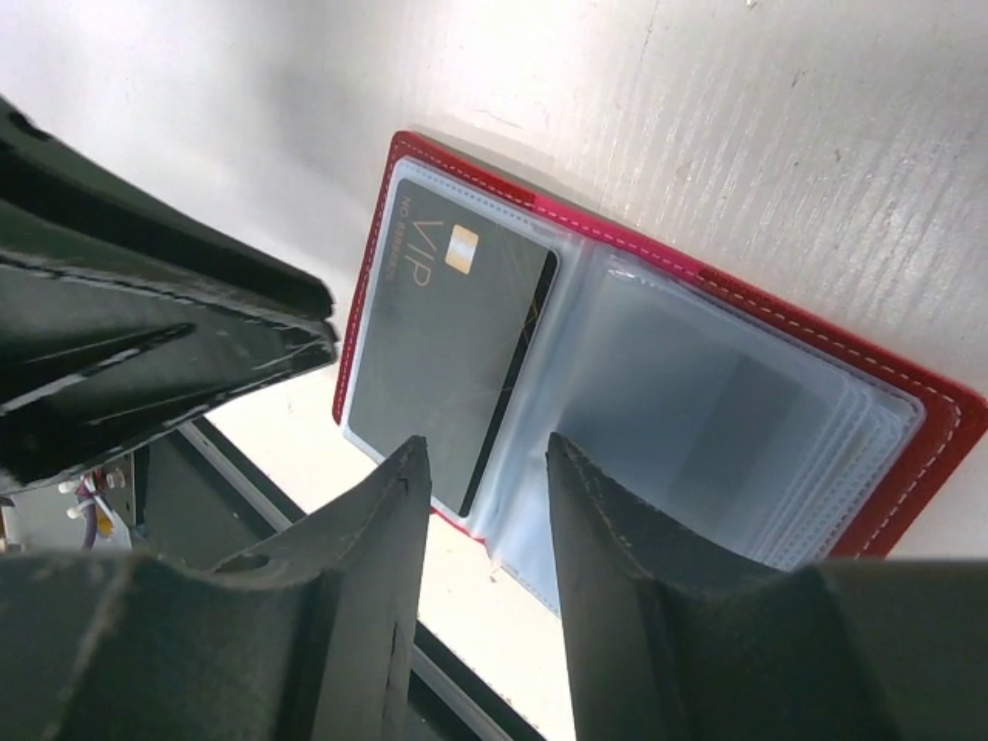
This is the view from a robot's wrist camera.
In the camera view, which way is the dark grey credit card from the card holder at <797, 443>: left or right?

left

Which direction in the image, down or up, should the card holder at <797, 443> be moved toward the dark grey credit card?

up

